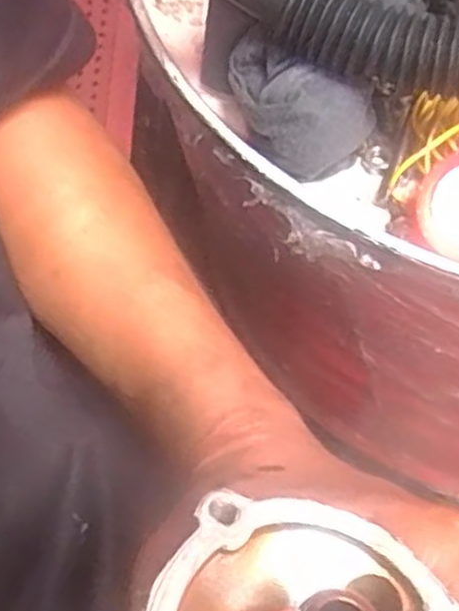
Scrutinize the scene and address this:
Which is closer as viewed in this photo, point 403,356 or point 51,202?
point 51,202

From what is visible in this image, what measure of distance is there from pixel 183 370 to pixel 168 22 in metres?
0.222

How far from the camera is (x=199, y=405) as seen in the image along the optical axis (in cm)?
25.2

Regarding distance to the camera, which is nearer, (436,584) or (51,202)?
(436,584)

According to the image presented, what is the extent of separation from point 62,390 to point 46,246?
64mm

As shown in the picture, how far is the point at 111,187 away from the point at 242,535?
18.0 cm

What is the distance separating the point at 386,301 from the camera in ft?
1.148

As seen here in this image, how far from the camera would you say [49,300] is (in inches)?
12.23

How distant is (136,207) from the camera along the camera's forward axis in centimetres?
31.5

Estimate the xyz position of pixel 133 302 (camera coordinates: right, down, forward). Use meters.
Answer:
(-0.035, -0.002, 0.280)

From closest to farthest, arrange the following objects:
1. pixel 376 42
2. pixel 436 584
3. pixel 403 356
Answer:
pixel 436 584, pixel 376 42, pixel 403 356

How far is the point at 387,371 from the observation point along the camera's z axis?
427mm

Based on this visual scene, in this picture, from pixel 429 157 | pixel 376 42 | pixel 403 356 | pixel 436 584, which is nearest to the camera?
pixel 436 584

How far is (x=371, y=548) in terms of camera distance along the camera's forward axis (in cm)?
18.3

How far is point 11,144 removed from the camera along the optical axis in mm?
310

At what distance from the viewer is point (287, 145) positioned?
1.018 feet

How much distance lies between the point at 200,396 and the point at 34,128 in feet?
0.460

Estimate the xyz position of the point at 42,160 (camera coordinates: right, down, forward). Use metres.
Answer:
(-0.076, -0.060, 0.310)

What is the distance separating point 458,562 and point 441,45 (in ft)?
0.616

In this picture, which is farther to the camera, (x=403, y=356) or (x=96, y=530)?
(x=403, y=356)

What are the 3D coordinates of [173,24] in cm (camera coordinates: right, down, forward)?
(-3.0, -15.3, 39.6)

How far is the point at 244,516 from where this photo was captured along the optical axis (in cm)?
17.9

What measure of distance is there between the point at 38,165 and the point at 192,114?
83 millimetres
